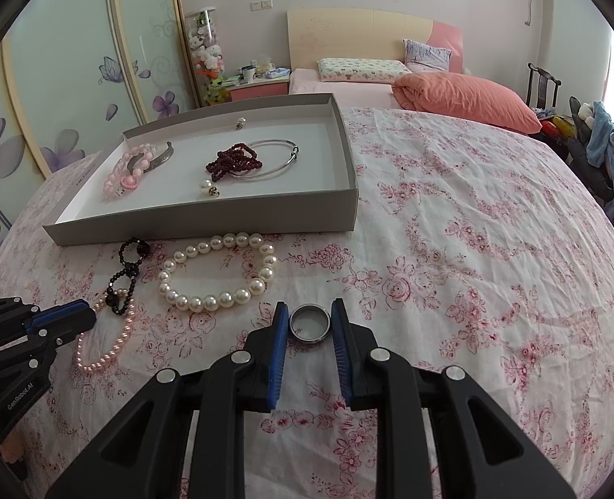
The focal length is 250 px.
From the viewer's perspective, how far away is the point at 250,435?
91mm

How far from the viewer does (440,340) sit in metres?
0.114

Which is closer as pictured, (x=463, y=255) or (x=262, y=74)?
(x=463, y=255)

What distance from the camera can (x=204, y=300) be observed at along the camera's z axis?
0.433 feet

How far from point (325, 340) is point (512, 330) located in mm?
117

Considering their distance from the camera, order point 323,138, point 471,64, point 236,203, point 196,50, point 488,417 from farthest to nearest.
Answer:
point 471,64 > point 196,50 > point 323,138 > point 236,203 > point 488,417

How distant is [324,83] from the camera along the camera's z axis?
1353 millimetres

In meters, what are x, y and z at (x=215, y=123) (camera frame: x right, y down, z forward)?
(-0.124, -0.169, 0.291)

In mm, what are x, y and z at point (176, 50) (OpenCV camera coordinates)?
(-1069, -1612, 1332)

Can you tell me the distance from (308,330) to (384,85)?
1.689 metres

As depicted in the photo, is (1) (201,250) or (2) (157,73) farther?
(2) (157,73)

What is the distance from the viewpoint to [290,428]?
0.094m

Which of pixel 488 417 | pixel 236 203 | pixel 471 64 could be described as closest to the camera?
pixel 488 417

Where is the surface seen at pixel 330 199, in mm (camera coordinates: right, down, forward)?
(14, -28, 141)

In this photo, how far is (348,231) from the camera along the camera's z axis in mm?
163

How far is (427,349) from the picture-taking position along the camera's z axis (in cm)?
11.2

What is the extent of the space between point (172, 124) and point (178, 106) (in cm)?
181.5

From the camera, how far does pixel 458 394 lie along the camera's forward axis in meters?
0.051

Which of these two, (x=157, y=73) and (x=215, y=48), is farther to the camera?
(x=215, y=48)

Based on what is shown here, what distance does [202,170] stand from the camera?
0.228 metres

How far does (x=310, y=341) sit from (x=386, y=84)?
1.733m

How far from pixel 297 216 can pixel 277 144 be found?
0.432 feet

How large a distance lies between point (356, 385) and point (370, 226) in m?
0.120
